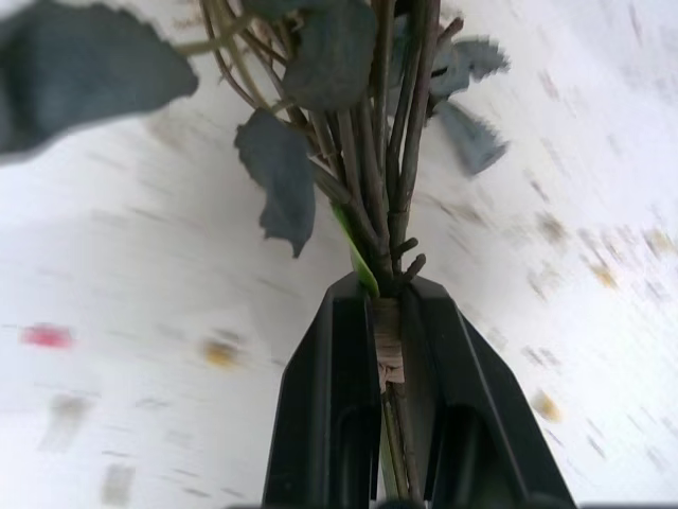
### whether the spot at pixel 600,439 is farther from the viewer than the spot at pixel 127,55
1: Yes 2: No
1: Yes

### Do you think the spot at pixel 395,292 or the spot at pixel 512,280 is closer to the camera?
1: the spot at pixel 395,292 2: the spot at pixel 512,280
1: the spot at pixel 395,292

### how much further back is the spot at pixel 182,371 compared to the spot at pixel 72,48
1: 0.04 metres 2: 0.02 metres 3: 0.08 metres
1: 0.04 metres

